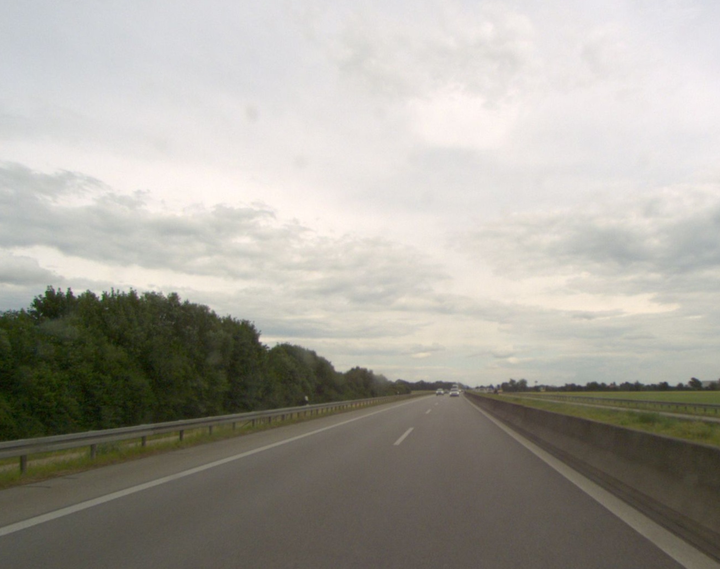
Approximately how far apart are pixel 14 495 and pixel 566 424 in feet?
35.3

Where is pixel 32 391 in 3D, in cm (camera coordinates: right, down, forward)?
(-2437, 853, 4186)

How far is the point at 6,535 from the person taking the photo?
258 inches

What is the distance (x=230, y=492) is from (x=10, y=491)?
4.18 metres

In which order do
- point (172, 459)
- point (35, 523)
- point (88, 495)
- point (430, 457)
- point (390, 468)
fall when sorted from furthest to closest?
point (172, 459)
point (430, 457)
point (390, 468)
point (88, 495)
point (35, 523)

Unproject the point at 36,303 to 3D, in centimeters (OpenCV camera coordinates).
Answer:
(-2960, 256, 5353)

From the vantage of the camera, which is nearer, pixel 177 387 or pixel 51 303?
pixel 51 303

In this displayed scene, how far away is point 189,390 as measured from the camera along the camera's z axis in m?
58.1

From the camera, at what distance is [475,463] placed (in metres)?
10.1

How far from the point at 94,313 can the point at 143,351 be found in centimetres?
553

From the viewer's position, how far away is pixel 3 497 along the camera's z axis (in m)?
9.19

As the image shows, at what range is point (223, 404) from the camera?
67.3 m

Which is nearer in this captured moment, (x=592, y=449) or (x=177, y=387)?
(x=592, y=449)

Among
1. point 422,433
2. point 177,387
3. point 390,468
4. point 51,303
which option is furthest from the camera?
point 177,387

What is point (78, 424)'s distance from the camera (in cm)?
4400

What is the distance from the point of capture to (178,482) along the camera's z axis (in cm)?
976

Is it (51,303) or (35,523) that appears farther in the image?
(51,303)

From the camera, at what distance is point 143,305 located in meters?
60.8

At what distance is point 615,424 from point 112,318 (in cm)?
5647

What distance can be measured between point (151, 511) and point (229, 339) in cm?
6168

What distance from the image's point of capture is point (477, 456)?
1108 centimetres

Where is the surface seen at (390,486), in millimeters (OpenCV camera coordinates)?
(516, 3434, 8151)

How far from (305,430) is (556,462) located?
13503 millimetres
